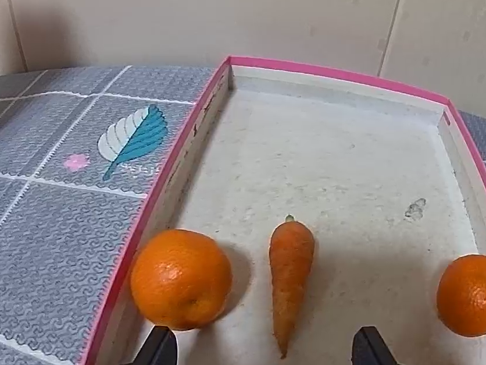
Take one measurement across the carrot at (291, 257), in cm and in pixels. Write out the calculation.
Physical span: about 5.4 cm
Edge pixels: (291, 216), (291, 334)
Apparent span = 334 - 216 = 118 px
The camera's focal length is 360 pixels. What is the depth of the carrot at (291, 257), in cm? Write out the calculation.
Depth = focal length * physical span / apparent span = 360 * 5.4 / 118 = 16.5 cm
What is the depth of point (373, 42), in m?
0.277
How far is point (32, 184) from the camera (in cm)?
19.7
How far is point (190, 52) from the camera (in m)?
0.302
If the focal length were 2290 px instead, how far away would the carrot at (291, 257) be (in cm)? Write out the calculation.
Depth = focal length * physical span / apparent span = 2290 * 5.4 / 118 = 104.8 cm
